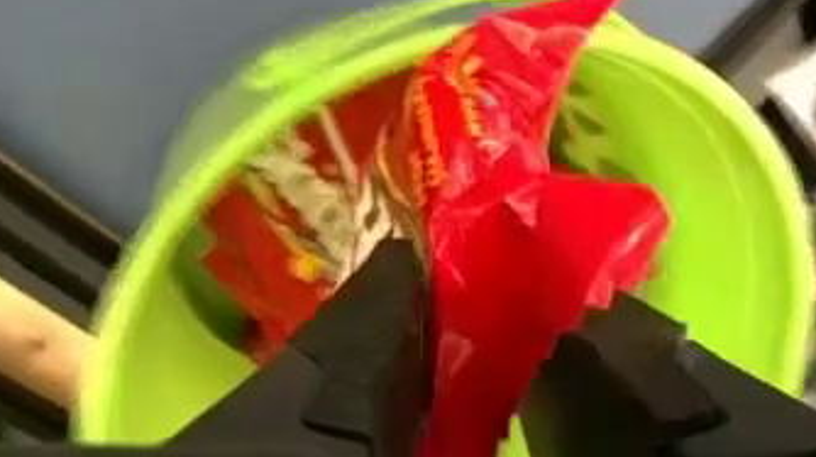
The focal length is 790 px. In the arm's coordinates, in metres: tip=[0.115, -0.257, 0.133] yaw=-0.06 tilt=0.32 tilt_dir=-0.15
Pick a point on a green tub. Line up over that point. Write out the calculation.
Green tub: at (743, 206)
Spot straight below the gripper: (268, 40)
Gap right in the picture ≈ 0.081 m
Gap up in the picture ≈ -0.017 m
Picture right, in the arm's axes = (cos(yaw), sin(yaw)) = (cos(-0.06), sin(-0.06)) = (0.998, -0.060)
Picture up, in the arm's axes = (-sin(yaw), cos(yaw)) = (0.060, 0.998)
Move = gap right × picture right + gap up × picture up = 0.081 × (0.998, -0.060) + (-0.017) × (0.060, 0.998) = (0.080, -0.022) m
Target = tip + move = (0.115, -0.257) + (0.080, -0.022) = (0.195, -0.279) m
Length of the move = √(0.080² + (-0.022)²) = 0.083 m
Lined up before the move (within 0.02 m)? 0.083 ≥ 0.02, so no
